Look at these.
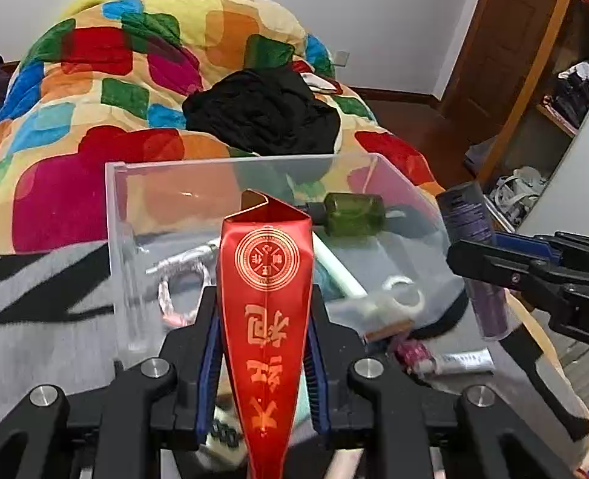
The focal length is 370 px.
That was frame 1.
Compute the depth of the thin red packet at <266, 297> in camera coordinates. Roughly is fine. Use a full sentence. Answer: The depth of the thin red packet at <266, 297> is 9 centimeters.
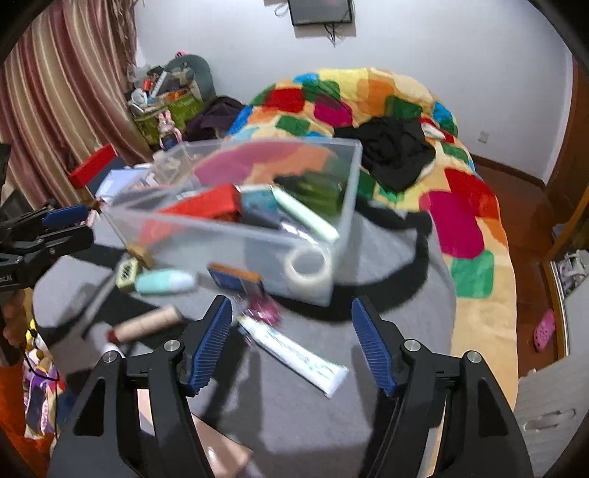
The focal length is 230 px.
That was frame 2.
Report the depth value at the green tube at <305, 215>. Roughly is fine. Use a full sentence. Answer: The image puts the green tube at <305, 215> at a depth of 23 centimeters.
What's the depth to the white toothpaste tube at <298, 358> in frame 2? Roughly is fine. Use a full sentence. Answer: The camera sees the white toothpaste tube at <298, 358> in frame 2 at a depth of 14 centimeters.
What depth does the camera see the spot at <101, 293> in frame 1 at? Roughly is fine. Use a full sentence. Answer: The spot at <101, 293> in frame 1 has a depth from the camera of 25 centimeters.
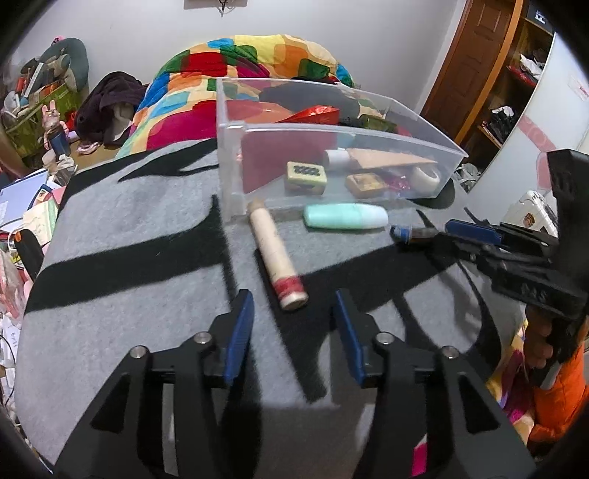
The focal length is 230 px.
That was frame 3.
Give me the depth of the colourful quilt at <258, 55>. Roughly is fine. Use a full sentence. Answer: The image puts the colourful quilt at <258, 55> at a depth of 62 centimeters.
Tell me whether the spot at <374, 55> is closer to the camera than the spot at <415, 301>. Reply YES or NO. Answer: NO
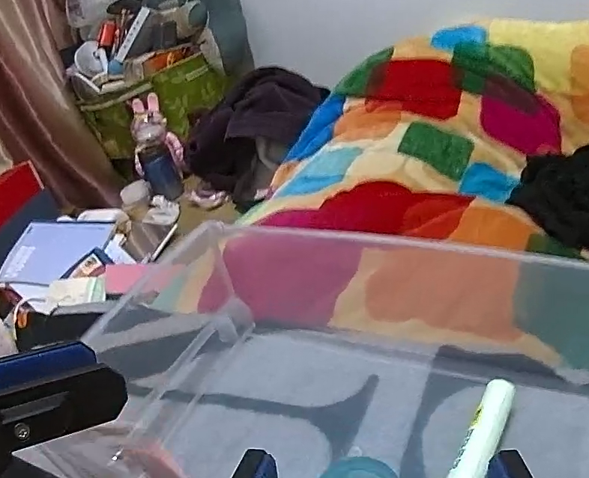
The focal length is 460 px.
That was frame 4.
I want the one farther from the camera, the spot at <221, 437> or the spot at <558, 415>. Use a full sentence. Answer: Of the spot at <221, 437> and the spot at <558, 415>, the one with the larger depth is the spot at <221, 437>.
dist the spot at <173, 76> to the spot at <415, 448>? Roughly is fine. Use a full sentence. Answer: Between the spot at <173, 76> and the spot at <415, 448>, the distance is 168 centimeters.
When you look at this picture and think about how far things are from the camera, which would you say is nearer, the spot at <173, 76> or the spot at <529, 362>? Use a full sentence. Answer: Out of the spot at <173, 76> and the spot at <529, 362>, closest to the camera is the spot at <529, 362>.
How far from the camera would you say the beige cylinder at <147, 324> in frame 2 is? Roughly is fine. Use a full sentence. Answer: The image puts the beige cylinder at <147, 324> in frame 2 at a depth of 16 centimeters.
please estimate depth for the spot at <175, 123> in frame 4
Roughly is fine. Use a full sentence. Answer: Measured from the camera, the spot at <175, 123> in frame 4 is 166 centimeters away.
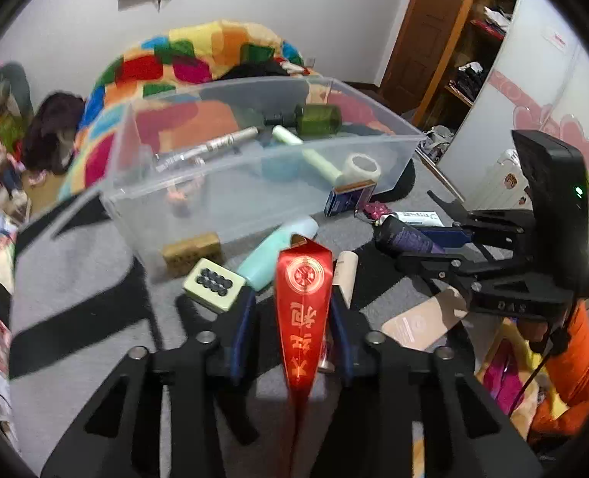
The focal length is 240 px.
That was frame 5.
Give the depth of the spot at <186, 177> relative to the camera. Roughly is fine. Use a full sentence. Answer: From the look of it, the spot at <186, 177> is 11 centimeters from the camera.
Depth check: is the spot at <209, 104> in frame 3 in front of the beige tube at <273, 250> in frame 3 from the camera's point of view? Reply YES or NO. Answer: NO
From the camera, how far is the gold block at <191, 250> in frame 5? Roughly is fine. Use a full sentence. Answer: Seen from the camera, the gold block at <191, 250> in frame 5 lies at a depth of 14 centimeters.
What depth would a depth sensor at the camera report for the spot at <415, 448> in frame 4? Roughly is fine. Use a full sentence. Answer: Looking through the camera, the spot at <415, 448> in frame 4 is about 20 centimeters away.
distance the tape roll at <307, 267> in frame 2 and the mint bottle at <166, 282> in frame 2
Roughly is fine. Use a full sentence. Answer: distance from the tape roll at <307, 267> in frame 2 to the mint bottle at <166, 282> in frame 2 is roughly 14 centimeters
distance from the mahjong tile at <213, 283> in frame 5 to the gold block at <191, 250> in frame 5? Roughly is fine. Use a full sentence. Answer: Going straight from the mahjong tile at <213, 283> in frame 5 to the gold block at <191, 250> in frame 5 covers 3 centimeters.
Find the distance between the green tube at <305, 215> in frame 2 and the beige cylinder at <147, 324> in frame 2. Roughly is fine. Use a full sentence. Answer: A string stretched from the green tube at <305, 215> in frame 2 to the beige cylinder at <147, 324> in frame 2 would measure 18 centimeters.
